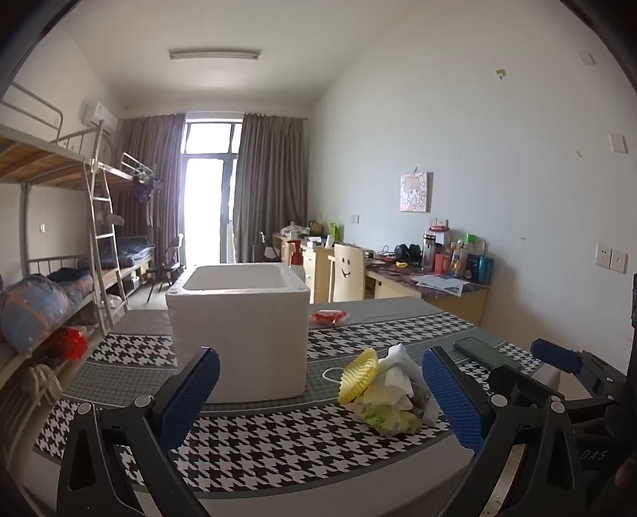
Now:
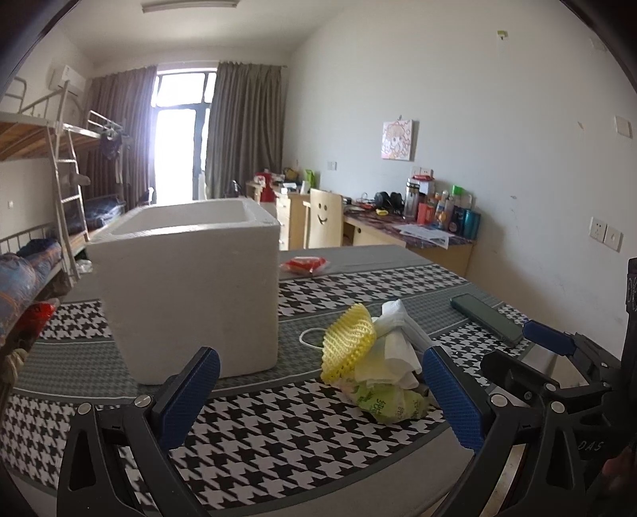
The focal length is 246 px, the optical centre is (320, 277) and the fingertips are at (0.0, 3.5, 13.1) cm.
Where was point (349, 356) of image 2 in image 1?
[358, 384]
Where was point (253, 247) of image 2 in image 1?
[289, 306]
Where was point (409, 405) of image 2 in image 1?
[404, 422]
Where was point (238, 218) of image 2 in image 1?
[277, 284]
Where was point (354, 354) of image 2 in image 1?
[362, 383]
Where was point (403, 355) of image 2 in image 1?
[400, 383]
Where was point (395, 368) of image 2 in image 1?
[393, 393]
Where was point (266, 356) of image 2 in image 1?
[295, 387]
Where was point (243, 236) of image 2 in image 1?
[281, 298]
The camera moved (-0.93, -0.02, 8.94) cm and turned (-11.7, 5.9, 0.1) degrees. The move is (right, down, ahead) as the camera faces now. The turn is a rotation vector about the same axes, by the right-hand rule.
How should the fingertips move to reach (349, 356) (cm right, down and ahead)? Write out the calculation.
Same point in image 1: (358, 384)
Lens distortion: too large to triangulate
Depth by eye: about 21.2 cm
Right of the camera: about 2.6 cm
Down from the camera: about 7.1 cm
From the fingertips = (right, down, depth) - fingertips = (2.6, 7.1, 21.2) - (0.0, 3.5, 13.1) = (2.6, 3.6, 8.1) cm
Between the fingers? no
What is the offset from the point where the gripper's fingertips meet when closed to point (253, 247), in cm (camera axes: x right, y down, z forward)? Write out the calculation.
Same point in image 1: (289, 306)
Lens distortion: too large to triangulate
Depth by eye: about 18.8 cm
Right of the camera: about -5.3 cm
Down from the camera: about -2.4 cm
From the fingertips = (right, down, depth) - fingertips = (-5.3, -2.4, 18.8) - (0.0, 3.5, 13.1) = (-5.3, -5.9, 5.7) cm
Between the fingers? no
